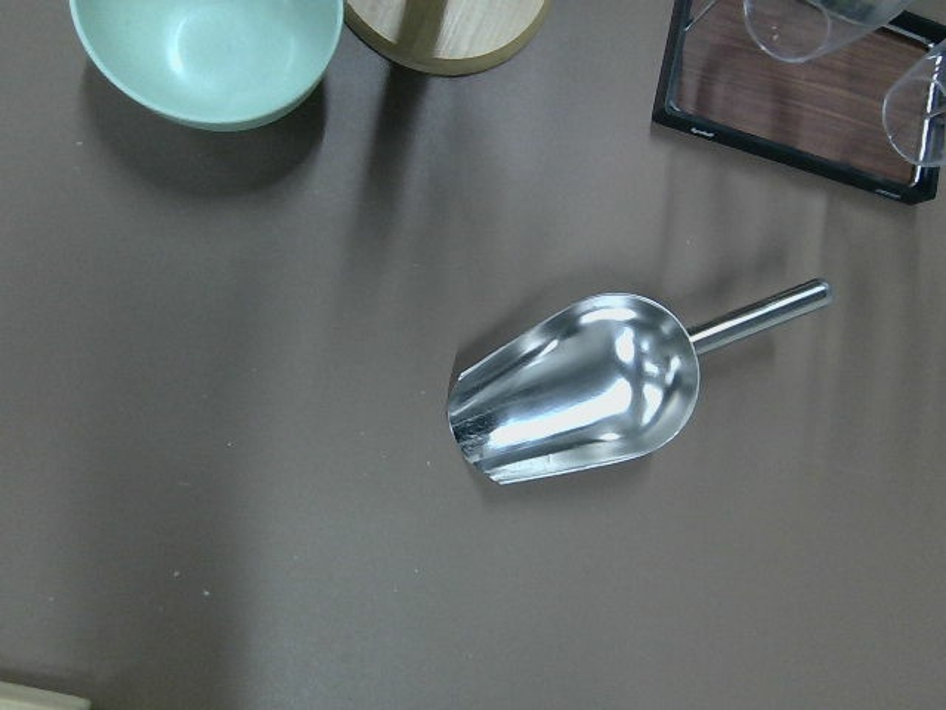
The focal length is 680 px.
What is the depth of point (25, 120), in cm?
37.9
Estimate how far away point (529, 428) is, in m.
0.408
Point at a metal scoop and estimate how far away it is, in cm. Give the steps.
Location: (596, 385)
Edges: (627, 295), (659, 445)
Apparent size = sqrt((659 - 627)^2 + (445 - 295)^2) = 153 px
Actual size: about 9.1 cm
Depth = focal length * actual size / apparent size = 680 * 9.1 / 153 = 40.4 cm
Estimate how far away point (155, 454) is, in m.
0.380
